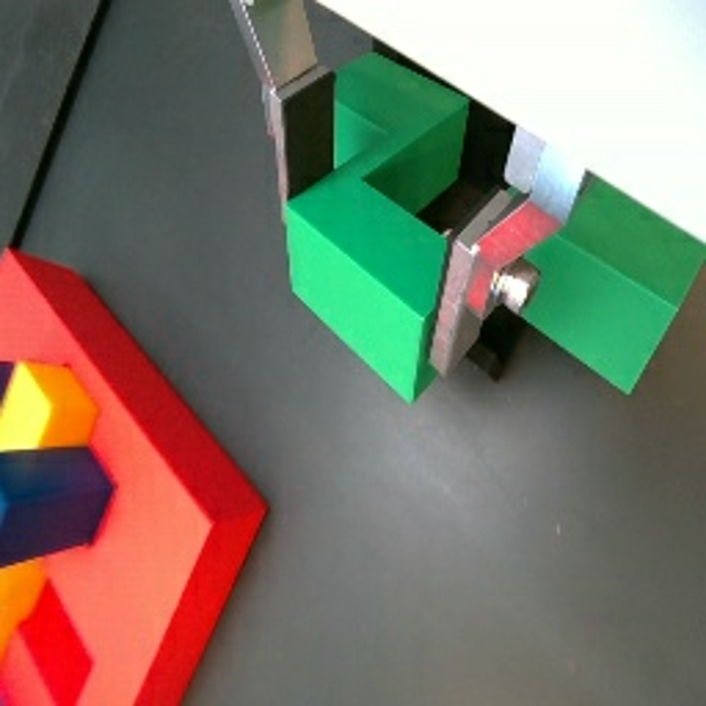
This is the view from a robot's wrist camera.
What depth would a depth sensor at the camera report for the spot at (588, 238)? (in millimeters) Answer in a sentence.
As far as I can tell, the spot at (588, 238) is 155 mm from the camera.

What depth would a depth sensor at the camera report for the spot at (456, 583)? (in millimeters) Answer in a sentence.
As far as I can tell, the spot at (456, 583) is 216 mm from the camera.

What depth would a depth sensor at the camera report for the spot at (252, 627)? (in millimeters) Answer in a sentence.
As far as I can tell, the spot at (252, 627) is 261 mm from the camera.

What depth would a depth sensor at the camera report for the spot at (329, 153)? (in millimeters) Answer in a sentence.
As far as I can tell, the spot at (329, 153) is 170 mm from the camera.

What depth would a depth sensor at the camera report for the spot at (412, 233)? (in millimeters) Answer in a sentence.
As far as I can tell, the spot at (412, 233) is 157 mm from the camera.

